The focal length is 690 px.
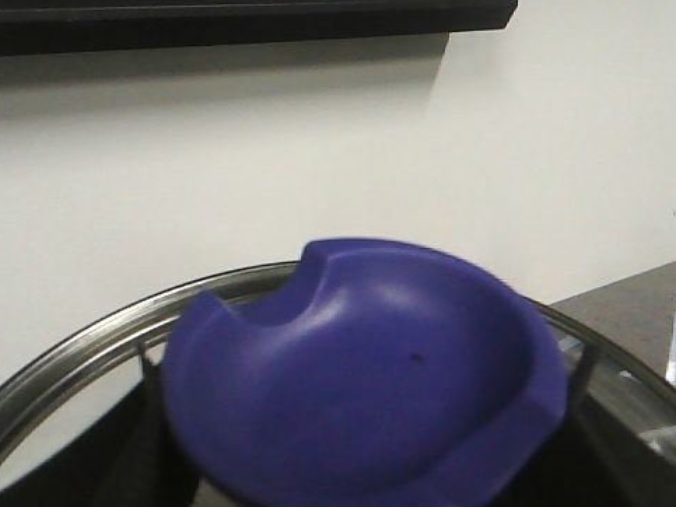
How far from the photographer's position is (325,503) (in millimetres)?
85

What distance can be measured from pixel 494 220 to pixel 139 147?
0.343 metres

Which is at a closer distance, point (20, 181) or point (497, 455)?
point (497, 455)

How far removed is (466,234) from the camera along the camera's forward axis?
2.104 ft

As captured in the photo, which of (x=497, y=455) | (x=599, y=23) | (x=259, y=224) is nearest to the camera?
(x=497, y=455)

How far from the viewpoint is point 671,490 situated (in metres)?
0.083

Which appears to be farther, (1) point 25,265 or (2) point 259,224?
(2) point 259,224

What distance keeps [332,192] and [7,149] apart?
0.234 meters

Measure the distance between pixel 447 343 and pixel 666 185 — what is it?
760 mm

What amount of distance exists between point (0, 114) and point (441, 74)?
1.094ft

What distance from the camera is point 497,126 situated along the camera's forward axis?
2.029ft

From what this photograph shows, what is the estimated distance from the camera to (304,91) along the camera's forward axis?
1.686 feet

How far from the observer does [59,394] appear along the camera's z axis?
0.537ft

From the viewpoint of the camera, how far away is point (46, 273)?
46.3cm

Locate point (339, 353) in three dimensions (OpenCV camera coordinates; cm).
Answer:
(0.0, 1.6, 10.9)

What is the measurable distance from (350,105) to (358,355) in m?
0.448

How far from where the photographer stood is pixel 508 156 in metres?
0.637

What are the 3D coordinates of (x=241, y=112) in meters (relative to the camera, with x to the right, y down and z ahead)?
(-0.070, -0.101, 0.495)

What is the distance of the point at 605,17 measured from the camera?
0.641 meters

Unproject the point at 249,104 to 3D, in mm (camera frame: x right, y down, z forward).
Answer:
(-64, -108, 496)

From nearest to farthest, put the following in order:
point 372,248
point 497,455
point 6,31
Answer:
point 497,455 < point 372,248 < point 6,31

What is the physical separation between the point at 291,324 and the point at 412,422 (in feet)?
0.081

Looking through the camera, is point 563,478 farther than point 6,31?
No
